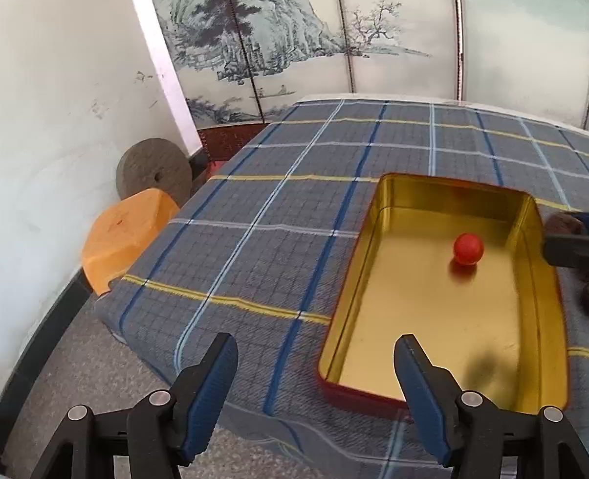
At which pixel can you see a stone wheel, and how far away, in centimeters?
(153, 174), 147.7 centimeters

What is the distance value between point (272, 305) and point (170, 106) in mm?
1730

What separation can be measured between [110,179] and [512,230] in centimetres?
165.3

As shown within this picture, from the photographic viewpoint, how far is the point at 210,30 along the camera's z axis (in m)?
1.18

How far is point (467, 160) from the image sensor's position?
0.39 meters

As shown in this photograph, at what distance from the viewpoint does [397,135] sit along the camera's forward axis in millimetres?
479

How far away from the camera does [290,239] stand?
1.110 feet

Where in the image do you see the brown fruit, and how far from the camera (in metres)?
(562,225), 0.123 metres

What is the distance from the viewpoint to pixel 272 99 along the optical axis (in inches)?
53.87

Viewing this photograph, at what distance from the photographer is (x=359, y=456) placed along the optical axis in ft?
0.56

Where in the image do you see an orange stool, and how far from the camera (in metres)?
[126, 235], 0.741 metres

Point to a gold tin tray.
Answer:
[543,320]

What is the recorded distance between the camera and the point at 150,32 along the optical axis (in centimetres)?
124.4

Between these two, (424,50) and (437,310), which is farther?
(424,50)

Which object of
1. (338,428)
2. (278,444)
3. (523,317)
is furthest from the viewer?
(278,444)

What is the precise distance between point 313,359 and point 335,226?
0.16m

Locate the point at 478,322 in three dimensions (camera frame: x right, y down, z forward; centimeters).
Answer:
(15.8, 6.9, 21.6)

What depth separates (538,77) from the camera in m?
0.63

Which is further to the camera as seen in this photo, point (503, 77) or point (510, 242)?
point (503, 77)

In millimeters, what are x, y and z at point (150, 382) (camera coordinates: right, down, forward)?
(-532, 505, 915)

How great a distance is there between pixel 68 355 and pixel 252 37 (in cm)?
170.1
